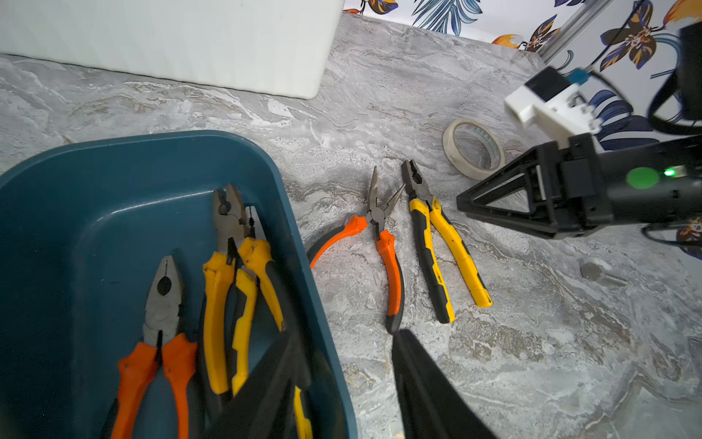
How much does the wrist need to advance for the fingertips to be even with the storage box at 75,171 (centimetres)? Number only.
9.6
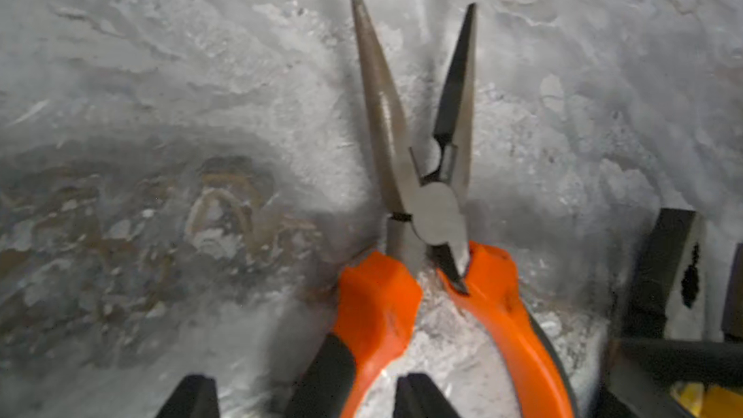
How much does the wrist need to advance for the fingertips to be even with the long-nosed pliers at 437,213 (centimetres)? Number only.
4.0
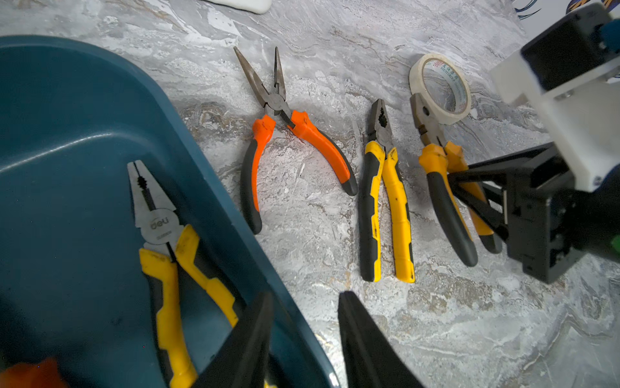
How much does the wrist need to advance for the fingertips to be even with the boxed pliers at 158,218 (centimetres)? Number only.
5.1
